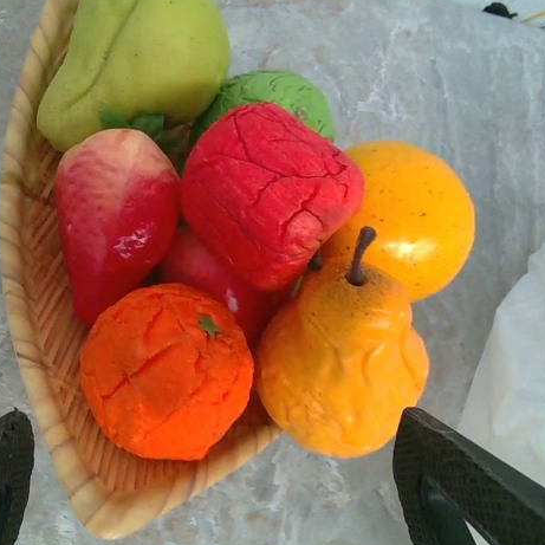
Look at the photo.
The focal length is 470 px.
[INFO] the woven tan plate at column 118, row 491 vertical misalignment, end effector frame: 2.3 inches down
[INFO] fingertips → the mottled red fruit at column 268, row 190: 3.0 inches
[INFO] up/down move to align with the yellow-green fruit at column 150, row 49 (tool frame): 2.7 inches up
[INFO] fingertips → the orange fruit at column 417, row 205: 5.5 inches
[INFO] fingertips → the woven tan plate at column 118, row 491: 2.8 inches
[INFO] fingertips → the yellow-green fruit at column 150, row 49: 5.6 inches
